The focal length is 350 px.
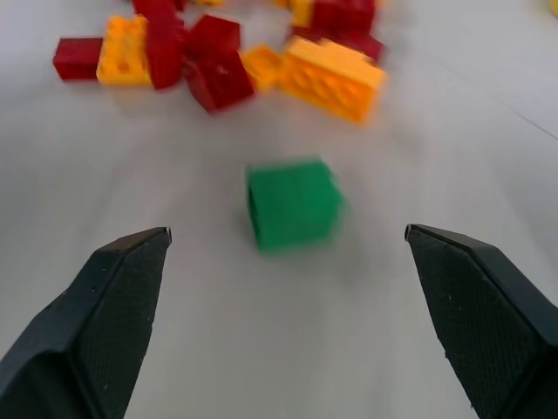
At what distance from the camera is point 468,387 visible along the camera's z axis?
0.236 ft

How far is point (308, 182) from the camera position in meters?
0.16

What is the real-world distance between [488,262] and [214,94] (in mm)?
179

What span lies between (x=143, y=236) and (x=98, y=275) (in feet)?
0.08

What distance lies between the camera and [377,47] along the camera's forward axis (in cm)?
25.2

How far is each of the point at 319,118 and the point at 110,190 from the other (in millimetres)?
136

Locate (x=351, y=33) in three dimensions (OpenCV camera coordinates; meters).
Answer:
(0.059, -0.132, 0.258)

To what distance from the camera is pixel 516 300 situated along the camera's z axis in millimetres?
61

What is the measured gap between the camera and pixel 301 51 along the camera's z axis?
0.694 feet

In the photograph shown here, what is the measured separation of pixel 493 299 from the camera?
65 mm

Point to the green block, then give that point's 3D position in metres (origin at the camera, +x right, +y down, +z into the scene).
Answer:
[293, 202], at (0.009, -0.003, 0.154)

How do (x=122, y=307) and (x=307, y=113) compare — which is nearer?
(x=122, y=307)

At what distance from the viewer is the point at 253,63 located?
232mm

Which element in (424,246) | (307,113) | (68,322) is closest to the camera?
(68,322)

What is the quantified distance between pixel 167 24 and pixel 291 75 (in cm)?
8.8

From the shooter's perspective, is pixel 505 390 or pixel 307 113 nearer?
pixel 505 390

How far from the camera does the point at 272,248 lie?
0.545 feet

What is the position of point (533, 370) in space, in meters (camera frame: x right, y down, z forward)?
(0.043, 0.027, 0.057)
